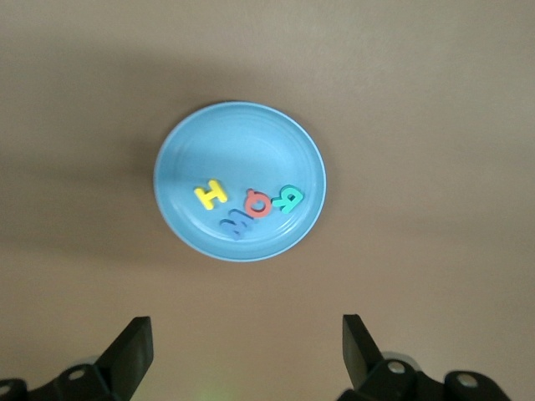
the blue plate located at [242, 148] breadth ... 19.4 cm.
